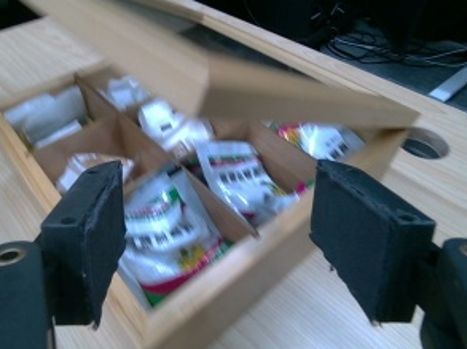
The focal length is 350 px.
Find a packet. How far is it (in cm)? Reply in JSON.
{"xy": [176, 244], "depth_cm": 19.2}
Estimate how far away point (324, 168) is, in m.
0.094
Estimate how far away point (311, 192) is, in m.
0.202
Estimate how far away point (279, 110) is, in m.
0.131
